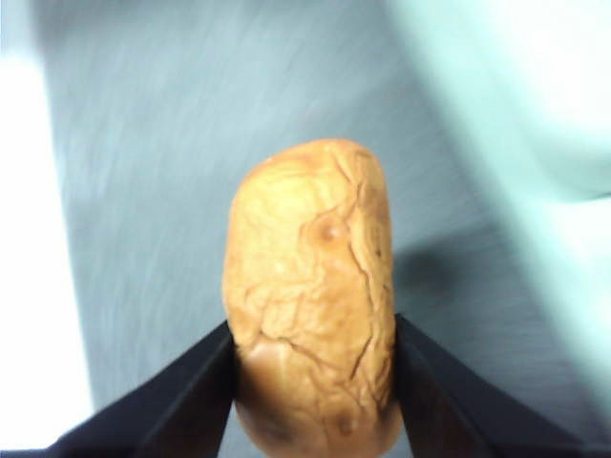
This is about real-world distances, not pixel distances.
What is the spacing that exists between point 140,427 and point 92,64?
28.8 centimetres

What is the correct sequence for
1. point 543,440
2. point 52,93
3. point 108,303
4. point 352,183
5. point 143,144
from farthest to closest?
1. point 52,93
2. point 143,144
3. point 108,303
4. point 352,183
5. point 543,440

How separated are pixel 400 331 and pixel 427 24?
143mm

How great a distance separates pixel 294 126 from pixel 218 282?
0.325 feet

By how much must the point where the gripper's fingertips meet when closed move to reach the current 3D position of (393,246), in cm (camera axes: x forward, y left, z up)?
(9.4, -4.0, 2.0)

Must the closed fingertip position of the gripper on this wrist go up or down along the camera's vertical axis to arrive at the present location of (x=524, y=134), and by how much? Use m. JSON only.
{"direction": "up", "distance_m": 0.062}

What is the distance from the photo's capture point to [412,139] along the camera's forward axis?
235 millimetres

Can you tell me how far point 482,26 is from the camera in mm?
151

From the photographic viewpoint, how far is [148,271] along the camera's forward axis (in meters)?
0.230

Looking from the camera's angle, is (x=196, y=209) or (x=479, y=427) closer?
(x=479, y=427)

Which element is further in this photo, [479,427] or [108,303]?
[108,303]

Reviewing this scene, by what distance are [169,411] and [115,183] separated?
0.205 m

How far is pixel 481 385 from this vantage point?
0.083 m

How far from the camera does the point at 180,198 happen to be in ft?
0.795

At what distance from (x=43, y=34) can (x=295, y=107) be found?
202 millimetres

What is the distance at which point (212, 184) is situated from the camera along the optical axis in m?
0.243

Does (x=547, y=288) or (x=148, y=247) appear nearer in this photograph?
(x=547, y=288)

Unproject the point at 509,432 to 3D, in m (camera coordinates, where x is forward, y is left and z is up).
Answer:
(0.069, -0.031, -0.033)

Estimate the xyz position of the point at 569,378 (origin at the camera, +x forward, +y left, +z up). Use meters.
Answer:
(0.189, -0.112, -0.066)

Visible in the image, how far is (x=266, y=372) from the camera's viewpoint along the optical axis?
0.338 feet

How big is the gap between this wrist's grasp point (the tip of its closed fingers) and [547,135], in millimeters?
98

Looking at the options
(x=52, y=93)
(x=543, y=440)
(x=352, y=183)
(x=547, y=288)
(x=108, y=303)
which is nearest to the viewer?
(x=543, y=440)

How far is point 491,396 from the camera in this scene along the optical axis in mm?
79

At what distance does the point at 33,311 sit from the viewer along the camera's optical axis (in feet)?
0.765

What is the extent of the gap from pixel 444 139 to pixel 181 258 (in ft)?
0.507

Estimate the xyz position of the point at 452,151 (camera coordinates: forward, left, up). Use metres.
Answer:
(0.230, -0.074, 0.041)

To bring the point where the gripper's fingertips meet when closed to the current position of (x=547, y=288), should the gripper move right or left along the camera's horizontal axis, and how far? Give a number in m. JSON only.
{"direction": "right", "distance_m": 0.086}
